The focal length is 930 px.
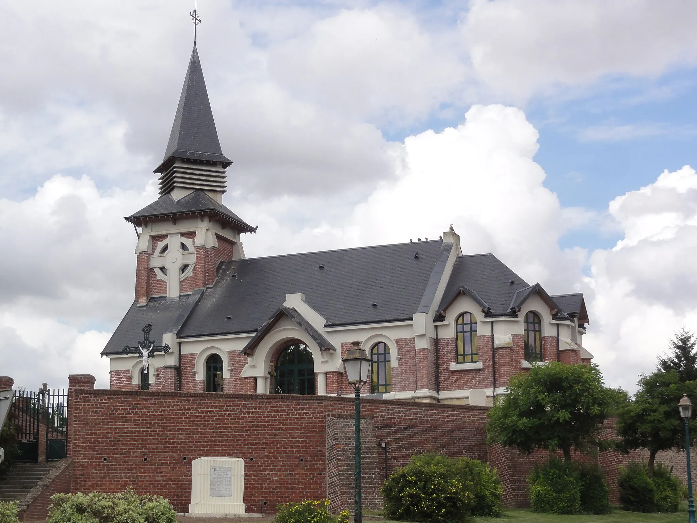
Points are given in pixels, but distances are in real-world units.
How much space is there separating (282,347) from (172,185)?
12843 mm

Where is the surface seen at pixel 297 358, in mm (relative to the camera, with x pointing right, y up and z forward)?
(-2296, -4369, 42094)

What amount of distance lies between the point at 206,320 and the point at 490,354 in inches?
547

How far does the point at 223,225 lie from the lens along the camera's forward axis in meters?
49.0

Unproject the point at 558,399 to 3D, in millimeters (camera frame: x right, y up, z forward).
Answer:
(6392, -4191, 28328)

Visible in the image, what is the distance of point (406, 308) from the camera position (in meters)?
40.9

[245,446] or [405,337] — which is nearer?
[245,446]

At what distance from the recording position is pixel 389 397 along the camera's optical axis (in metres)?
39.7

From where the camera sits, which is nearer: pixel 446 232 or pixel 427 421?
pixel 427 421

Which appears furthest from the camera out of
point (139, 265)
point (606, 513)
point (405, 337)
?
point (139, 265)

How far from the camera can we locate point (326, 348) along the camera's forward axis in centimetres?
4078

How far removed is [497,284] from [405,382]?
598 cm

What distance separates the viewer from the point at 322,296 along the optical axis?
143ft

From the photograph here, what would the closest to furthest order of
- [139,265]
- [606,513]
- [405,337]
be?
[606,513] → [405,337] → [139,265]

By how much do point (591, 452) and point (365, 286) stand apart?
16138 mm

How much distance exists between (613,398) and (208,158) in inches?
1123

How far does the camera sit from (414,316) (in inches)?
1567

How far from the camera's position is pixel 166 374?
43.9 m

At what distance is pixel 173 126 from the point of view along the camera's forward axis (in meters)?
52.6

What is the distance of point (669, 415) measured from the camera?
30781mm

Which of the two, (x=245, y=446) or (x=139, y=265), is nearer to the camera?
(x=245, y=446)

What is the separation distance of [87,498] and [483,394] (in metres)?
18.3

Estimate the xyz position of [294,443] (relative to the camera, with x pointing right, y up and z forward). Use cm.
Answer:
(-153, -512, 2627)
